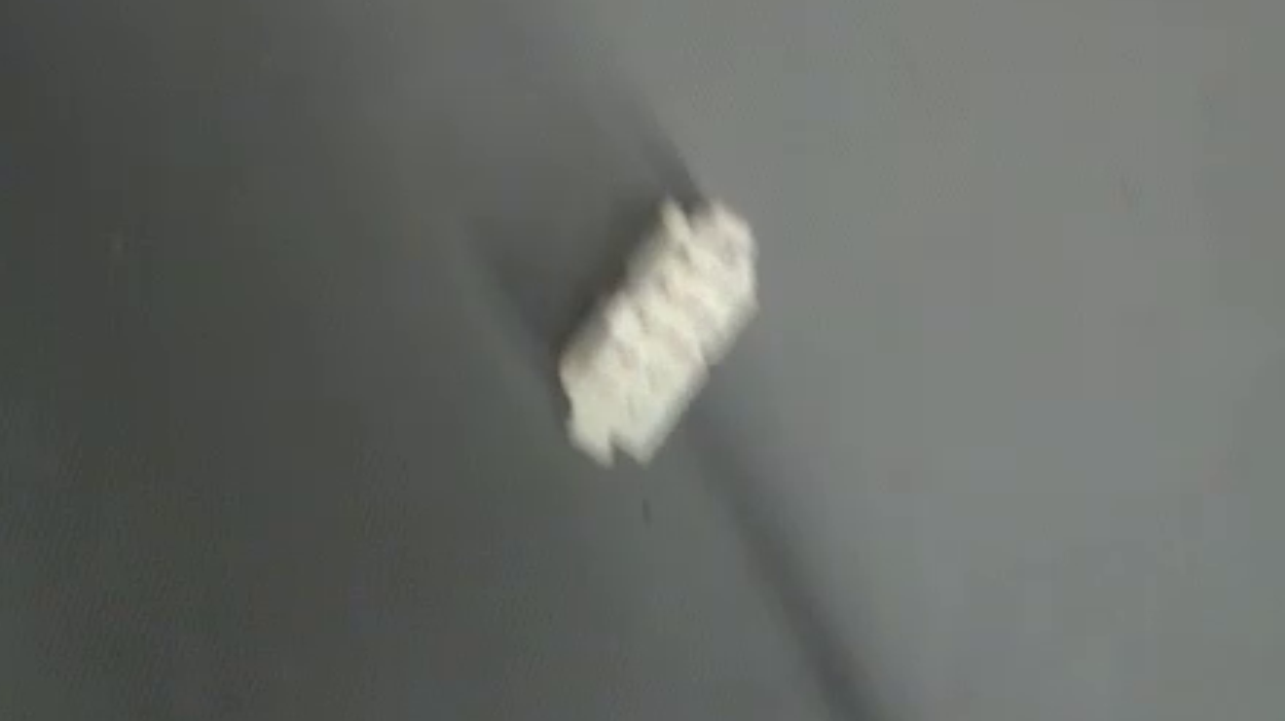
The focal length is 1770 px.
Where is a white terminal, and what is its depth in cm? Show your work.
Position in the image: (635, 369)
Edge pixels: (579, 448), (738, 217)
Size in pixels = sqrt((738 - 579)**2 + (448 - 217)**2) = 280 px
Physical size ~ 3.4 cm
Depth = focal length * physical size / size in pixels = 1770 * 3.4 / 280 = 21.5 cm
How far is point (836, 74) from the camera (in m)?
0.218
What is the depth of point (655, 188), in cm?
21.9
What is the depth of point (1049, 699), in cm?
23.8
